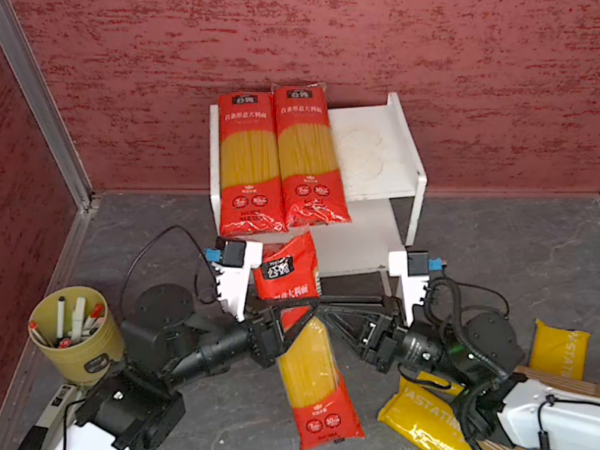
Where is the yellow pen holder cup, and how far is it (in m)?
(61, 319), 0.897 m
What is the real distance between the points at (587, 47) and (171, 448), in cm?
98.7
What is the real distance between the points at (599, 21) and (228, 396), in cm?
90.1
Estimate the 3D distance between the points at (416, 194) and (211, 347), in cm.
35.7
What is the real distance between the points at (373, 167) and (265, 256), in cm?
25.3
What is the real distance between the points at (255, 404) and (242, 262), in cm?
39.3
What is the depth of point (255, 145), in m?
0.795
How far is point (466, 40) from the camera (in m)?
0.971
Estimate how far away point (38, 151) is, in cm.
109.0
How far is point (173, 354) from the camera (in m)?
0.559
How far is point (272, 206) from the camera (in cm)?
72.5
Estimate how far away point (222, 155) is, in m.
0.794
